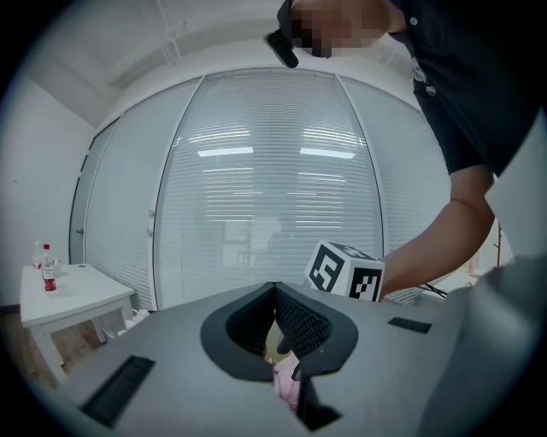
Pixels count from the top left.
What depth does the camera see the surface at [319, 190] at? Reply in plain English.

The z-distance from the camera to the surface at [319, 190] is 20.7 inches.

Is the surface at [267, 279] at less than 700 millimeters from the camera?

yep

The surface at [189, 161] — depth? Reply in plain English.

From the viewpoint of this photo, the surface at [189, 161] is 21.7 inches away.

